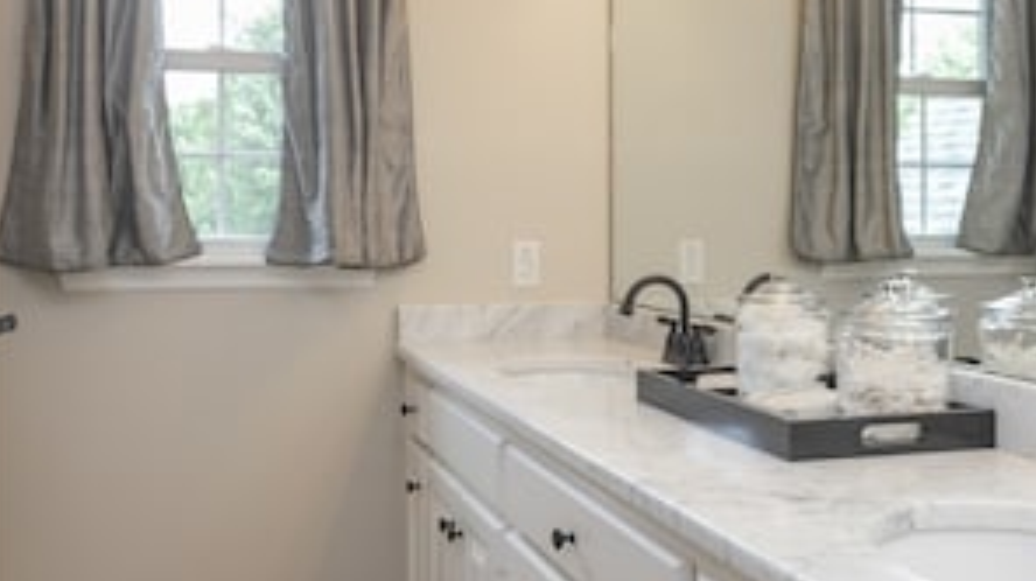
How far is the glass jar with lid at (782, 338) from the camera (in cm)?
176.8
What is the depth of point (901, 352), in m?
1.620
